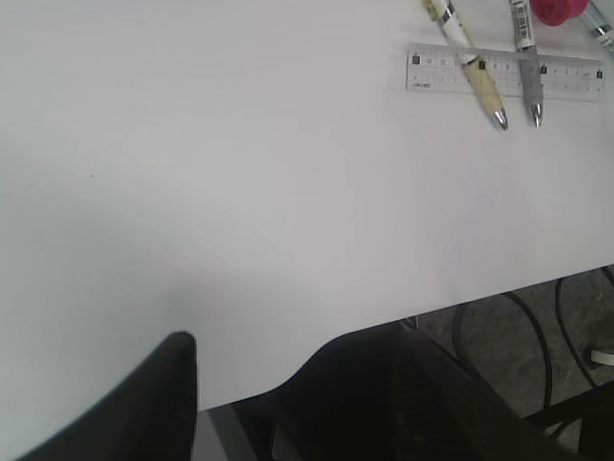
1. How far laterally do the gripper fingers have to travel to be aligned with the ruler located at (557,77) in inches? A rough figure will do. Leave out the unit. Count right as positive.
8
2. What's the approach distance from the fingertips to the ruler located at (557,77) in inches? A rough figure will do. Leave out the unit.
12
